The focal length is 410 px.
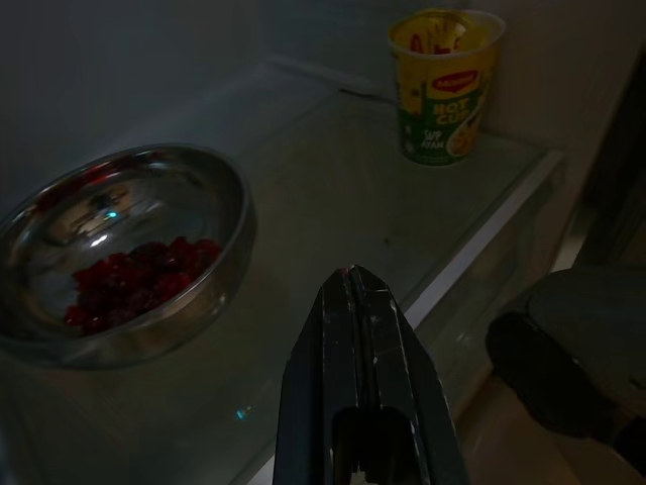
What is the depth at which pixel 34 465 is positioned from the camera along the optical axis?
24.1 cm

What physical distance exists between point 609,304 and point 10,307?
0.339m

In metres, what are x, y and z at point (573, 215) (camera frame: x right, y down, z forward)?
(0.253, -0.026, 0.407)

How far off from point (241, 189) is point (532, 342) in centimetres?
21.1

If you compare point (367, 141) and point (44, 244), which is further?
point (367, 141)

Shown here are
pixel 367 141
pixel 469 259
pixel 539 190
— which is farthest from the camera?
pixel 367 141

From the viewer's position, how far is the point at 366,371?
0.072 metres

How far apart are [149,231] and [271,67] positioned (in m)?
0.324

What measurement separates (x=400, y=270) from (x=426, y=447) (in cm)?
24.2

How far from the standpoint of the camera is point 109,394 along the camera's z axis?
10.42 inches

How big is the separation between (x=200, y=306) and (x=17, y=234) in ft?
0.469

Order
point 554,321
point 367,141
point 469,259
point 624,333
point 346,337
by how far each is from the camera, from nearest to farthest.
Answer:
point 346,337 → point 624,333 → point 554,321 → point 469,259 → point 367,141

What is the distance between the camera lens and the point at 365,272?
0.098 metres

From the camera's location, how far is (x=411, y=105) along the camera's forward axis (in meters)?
0.320

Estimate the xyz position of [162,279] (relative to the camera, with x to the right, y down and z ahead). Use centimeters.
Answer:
(-11.0, 2.6, 27.4)

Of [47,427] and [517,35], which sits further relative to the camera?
[517,35]

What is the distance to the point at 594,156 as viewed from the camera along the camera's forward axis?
1.129ft

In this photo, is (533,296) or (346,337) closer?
(346,337)

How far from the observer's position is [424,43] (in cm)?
33.0

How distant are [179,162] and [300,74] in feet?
0.911

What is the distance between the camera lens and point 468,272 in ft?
0.952

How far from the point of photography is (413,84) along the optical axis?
30.3cm

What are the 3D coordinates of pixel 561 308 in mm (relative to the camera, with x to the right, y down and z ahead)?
(143, 41, 243)
